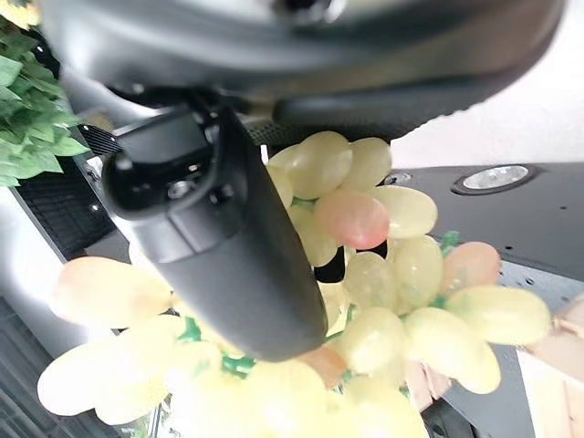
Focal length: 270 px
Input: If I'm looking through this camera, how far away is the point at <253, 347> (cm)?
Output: The camera is separated from the point at <253, 347> by 7.7 centimeters.
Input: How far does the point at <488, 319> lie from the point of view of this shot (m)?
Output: Measured from the camera, the point at <488, 319> is 0.098 meters away.
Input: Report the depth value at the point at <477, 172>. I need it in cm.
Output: Measured from the camera, the point at <477, 172> is 74.4 centimeters away.
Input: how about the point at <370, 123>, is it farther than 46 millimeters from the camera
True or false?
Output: True
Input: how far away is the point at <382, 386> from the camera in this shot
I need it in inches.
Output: The point at <382, 386> is at a depth of 3.6 inches.
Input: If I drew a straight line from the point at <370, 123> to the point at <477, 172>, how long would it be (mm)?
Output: The distance from the point at <370, 123> to the point at <477, 172> is 821 millimeters.
